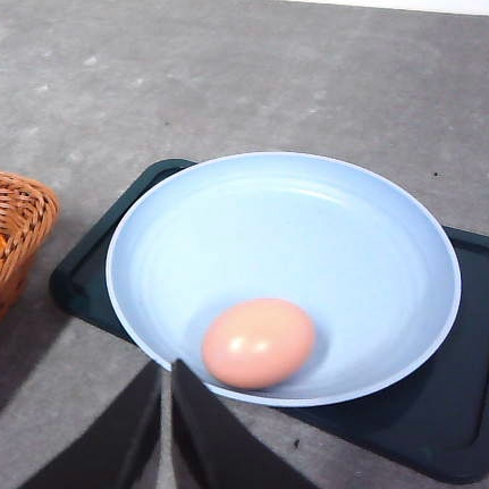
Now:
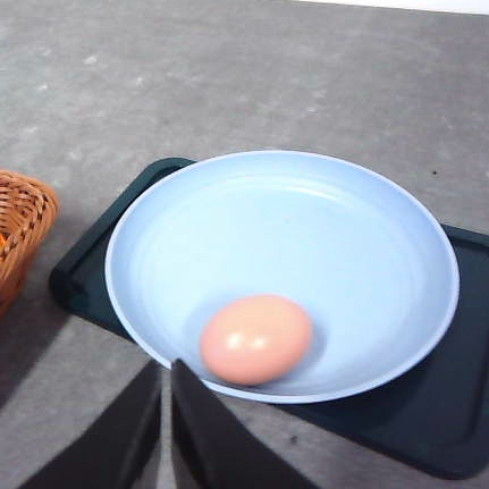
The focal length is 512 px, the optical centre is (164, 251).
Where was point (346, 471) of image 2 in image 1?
[349, 474]
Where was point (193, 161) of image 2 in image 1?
[194, 162]
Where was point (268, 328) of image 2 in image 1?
[270, 330]
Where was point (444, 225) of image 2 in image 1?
[445, 226]
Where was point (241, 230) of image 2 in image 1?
[242, 232]
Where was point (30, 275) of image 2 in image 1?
[30, 276]
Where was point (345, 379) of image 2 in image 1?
[347, 382]
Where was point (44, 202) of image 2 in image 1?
[45, 204]
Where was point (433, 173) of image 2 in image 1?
[434, 174]
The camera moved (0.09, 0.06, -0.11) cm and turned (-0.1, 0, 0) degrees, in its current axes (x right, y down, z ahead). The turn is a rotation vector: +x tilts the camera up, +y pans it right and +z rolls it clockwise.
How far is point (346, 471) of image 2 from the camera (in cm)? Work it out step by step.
In image 1: (349, 474)
Lens distortion: small
With the camera's turn undone = (349, 474) rotated by (0.1, 0, 0) degrees = (349, 473)
Disparity in x = 349 − 346 = 3 px, too small to triangulate
Estimated depth ≈ 24.4 cm
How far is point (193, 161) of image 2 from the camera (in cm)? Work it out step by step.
In image 1: (194, 162)
Lens distortion: small
With the camera's turn undone = (194, 162) rotated by (0.1, 0, 0) degrees = (194, 161)
Disparity in x = 194 − 193 = 1 px, too small to triangulate
Estimated depth ≈ 41.5 cm
